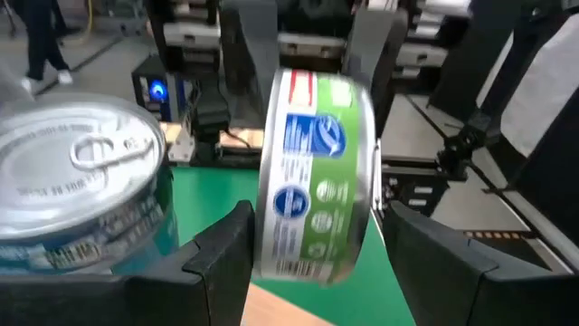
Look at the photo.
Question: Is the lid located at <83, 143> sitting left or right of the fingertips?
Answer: Confirmed: left.

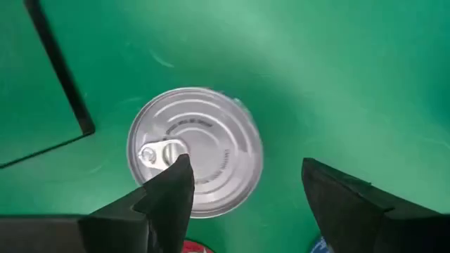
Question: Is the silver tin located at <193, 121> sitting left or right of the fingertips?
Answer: Confirmed: left.

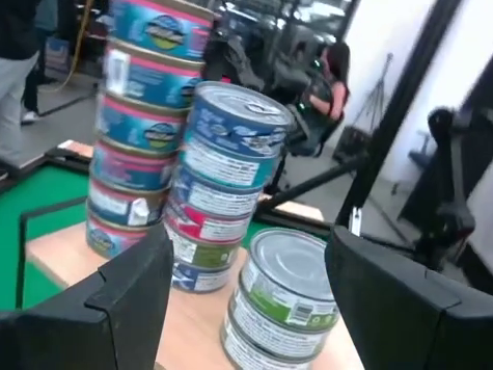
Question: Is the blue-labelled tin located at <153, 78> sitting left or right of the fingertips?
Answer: Confirmed: left.

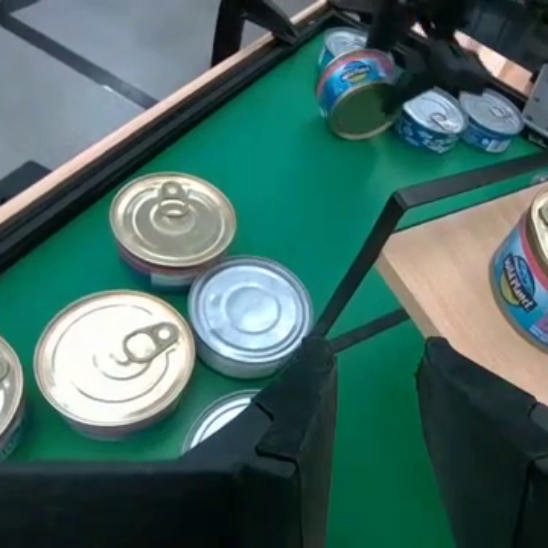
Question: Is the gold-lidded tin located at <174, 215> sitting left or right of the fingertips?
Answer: Confirmed: left.

